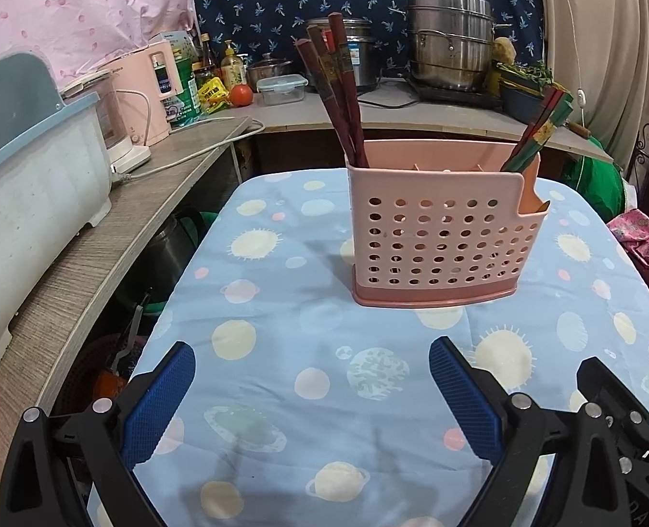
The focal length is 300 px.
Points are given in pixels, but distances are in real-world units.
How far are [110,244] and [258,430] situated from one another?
10.95 inches

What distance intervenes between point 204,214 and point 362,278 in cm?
59.8

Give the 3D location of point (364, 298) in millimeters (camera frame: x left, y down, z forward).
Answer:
(-40, 35, 291)

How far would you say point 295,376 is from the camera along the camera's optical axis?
24.0 centimetres

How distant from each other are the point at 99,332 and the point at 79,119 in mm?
463

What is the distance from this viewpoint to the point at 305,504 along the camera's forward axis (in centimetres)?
16.0

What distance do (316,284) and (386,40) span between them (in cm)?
110.3

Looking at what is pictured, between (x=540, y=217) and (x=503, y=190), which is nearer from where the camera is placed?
(x=503, y=190)

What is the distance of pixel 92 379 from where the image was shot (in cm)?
41.6

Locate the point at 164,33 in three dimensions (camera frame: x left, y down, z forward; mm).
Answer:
(574, -842, 716)

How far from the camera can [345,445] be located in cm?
19.3

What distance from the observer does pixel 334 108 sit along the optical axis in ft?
0.524

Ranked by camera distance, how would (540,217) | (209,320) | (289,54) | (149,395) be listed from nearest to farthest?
(149,395) < (540,217) < (209,320) < (289,54)

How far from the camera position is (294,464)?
184 millimetres

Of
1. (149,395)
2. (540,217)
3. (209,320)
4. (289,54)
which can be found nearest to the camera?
(149,395)

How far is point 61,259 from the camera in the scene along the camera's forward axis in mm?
281

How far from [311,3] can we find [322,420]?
4.130ft

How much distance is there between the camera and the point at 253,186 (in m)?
0.493

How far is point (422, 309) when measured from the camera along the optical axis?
0.914 ft

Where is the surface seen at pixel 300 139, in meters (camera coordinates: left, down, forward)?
(0.063, -0.337, 0.755)

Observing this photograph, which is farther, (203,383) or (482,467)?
(203,383)

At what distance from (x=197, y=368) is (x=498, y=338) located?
285mm
